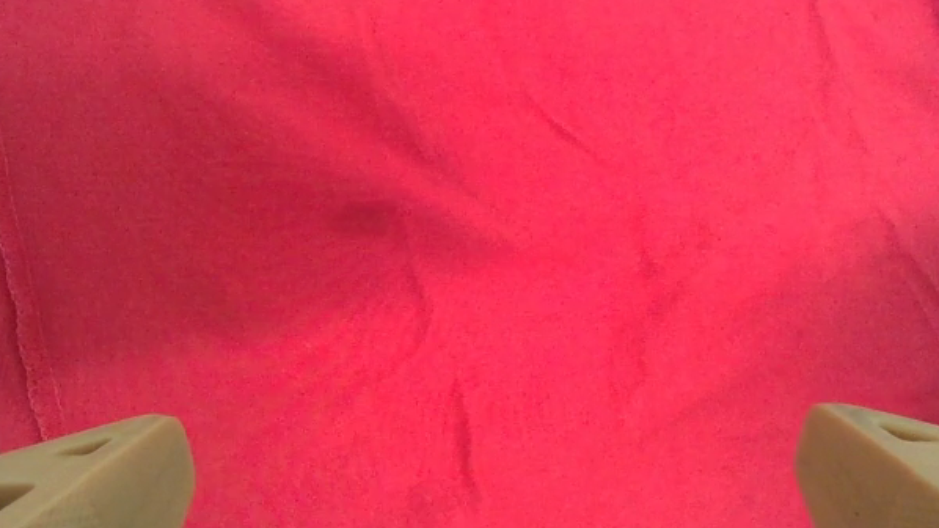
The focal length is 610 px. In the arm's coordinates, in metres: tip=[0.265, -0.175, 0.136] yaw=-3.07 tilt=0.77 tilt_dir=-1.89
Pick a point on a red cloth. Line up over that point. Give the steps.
Red cloth: pixel (490, 178)
Going straight down, the gripper lands at: (359, 398)
Offset right in the image ~ 0.045 m
Offset up in the image ~ 0.081 m
Image right, in the arm's axes = (cos(yaw), sin(yaw)) = (cos(-3.07), sin(-3.07)) = (-0.997, -0.072)
Image up, in the arm's axes = (-sin(yaw), cos(yaw)) = (0.072, -0.997)
Move = offset right * image right + offset up * image up = 0.045 * (-0.997, -0.072) + 0.081 * (0.072, -0.997) = (-0.039, -0.084) m
Goal = tip + move = (0.265, -0.175) + (-0.039, -0.084) = (0.226, -0.259) m
Length of the move = sqrt((-0.039)**2 + (-0.084)**2) = 0.093 m
Lined up to begin with (within 0.02 m)? 0.093 >= 0.02, so no
